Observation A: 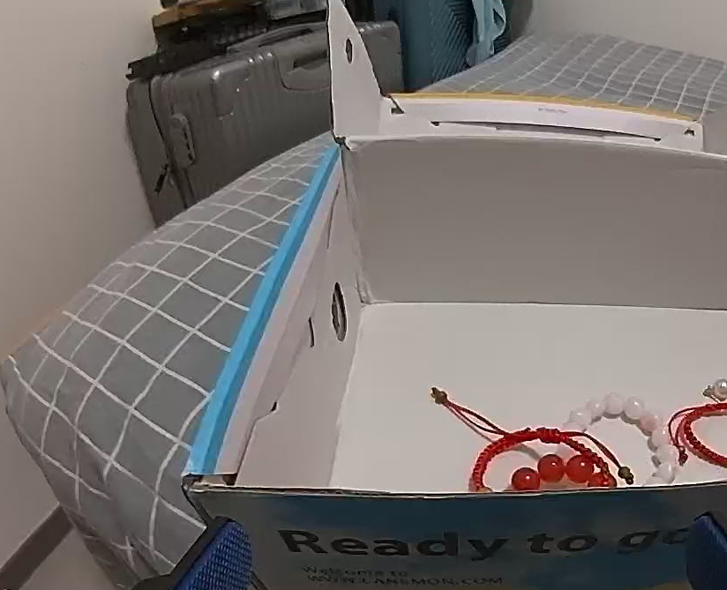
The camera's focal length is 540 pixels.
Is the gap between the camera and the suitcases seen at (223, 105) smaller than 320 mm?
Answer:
No
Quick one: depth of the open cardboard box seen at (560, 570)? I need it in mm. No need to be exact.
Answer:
144 mm
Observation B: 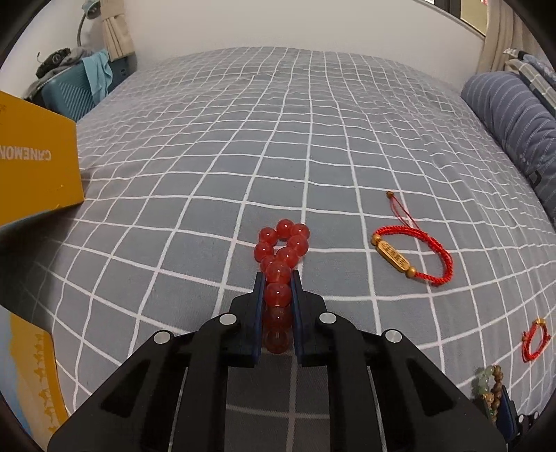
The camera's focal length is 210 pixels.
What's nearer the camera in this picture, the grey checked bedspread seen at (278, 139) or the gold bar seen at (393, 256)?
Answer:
The gold bar
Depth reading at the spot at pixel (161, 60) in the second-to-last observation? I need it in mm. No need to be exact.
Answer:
738 mm
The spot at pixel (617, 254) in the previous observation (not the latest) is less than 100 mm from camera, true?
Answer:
No
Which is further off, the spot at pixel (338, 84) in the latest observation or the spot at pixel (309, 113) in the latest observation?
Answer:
The spot at pixel (338, 84) in the latest observation
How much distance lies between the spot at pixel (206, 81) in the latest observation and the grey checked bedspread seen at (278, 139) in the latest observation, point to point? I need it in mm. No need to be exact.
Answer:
431 mm
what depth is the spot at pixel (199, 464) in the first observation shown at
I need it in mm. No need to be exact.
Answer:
143 mm
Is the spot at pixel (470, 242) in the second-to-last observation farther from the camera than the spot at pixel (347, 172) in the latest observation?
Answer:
Yes
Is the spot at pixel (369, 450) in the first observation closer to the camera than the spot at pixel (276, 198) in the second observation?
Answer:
No
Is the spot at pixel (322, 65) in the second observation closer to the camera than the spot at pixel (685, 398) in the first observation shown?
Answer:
No
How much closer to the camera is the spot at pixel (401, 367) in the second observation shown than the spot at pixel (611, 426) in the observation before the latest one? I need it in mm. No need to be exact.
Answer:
222 mm
